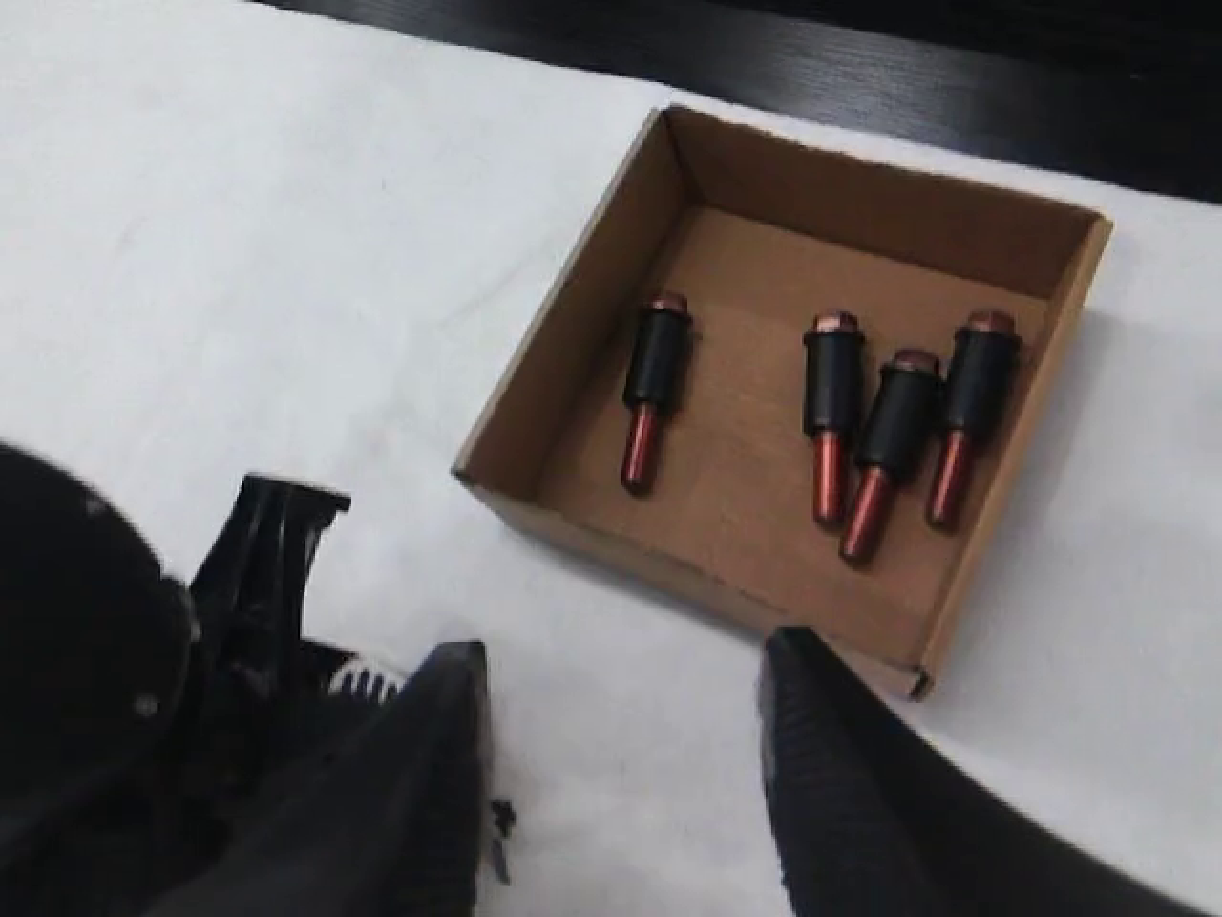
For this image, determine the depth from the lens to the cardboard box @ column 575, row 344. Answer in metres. I'd say 0.326 metres.
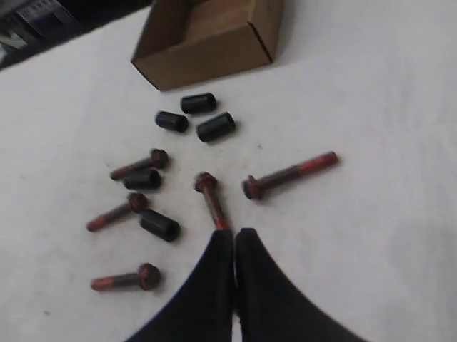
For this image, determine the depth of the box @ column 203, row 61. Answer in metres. I'd say 0.364 metres.
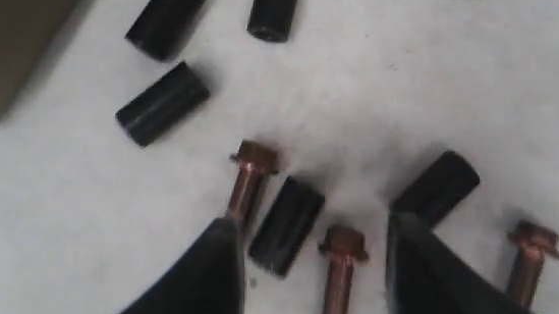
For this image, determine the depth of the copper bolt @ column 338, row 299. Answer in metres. I'd say 0.190 metres.
